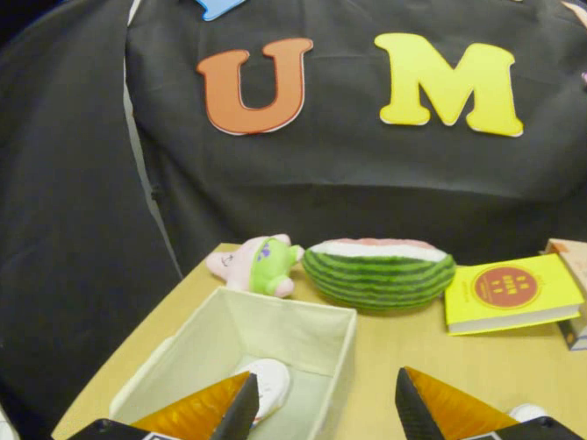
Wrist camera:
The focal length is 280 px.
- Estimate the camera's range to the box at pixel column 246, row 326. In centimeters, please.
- 36.3 centimeters.
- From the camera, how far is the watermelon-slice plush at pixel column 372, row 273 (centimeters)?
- 46.3 centimeters.
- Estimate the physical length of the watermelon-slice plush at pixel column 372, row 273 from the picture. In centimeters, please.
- 27.0 centimeters.
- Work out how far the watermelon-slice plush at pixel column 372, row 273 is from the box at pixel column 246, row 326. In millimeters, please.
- 223 millimeters.
